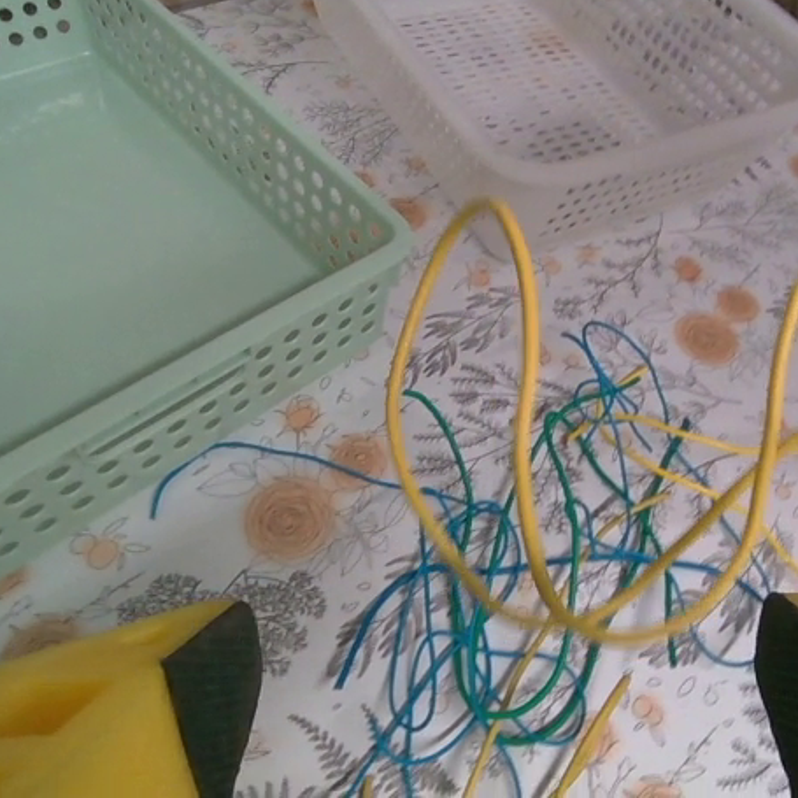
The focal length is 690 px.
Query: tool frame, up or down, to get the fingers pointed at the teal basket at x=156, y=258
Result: To aim directly at the teal basket at x=156, y=258, the end effector must shift, in its own frame, down.
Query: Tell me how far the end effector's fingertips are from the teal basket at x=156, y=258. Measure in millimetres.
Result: Measured at the fingertips, my distance to the teal basket is 355mm.
